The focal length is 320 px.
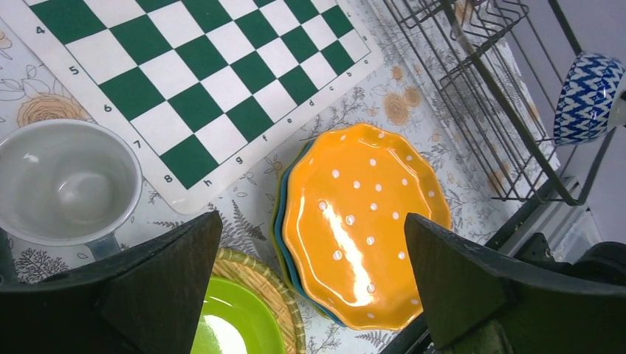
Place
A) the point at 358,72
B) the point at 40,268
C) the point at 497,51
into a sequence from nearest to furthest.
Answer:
the point at 40,268 → the point at 358,72 → the point at 497,51

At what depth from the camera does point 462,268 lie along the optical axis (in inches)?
3.57

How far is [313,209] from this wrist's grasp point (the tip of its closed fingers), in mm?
138

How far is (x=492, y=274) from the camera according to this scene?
77 millimetres

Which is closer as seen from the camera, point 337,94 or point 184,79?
point 184,79

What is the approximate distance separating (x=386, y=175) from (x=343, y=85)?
0.127 metres

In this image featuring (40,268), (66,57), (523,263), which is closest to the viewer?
(523,263)

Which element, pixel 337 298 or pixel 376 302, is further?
pixel 376 302

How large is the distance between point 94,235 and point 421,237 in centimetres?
16.7

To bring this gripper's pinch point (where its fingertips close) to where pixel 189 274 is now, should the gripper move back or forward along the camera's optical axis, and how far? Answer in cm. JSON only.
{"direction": "back", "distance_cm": 3.5}

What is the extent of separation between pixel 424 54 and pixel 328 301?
39.5cm

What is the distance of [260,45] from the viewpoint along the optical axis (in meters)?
0.340

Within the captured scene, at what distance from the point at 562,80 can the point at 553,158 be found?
172mm

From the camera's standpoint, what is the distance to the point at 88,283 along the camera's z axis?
66 millimetres

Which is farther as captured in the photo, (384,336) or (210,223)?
(384,336)

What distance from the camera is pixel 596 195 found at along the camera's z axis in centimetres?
63.6

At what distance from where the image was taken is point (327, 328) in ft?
1.045

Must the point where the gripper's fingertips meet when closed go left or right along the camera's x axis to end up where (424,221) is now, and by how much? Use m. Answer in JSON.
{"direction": "right", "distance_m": 0.046}

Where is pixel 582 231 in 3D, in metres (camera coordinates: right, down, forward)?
(0.529, 0.100, 0.618)

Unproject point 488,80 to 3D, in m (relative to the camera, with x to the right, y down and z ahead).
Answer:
(0.200, -0.115, 0.361)

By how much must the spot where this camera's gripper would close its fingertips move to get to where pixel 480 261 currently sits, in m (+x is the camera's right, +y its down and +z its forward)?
(0.048, 0.003, -0.063)

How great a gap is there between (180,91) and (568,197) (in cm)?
45.1

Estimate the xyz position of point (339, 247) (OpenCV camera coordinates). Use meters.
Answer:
(0.023, 0.061, 0.291)

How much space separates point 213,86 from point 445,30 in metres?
0.412

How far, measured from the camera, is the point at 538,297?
6.0cm

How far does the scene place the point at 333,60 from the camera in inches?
15.22

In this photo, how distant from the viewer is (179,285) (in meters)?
0.106
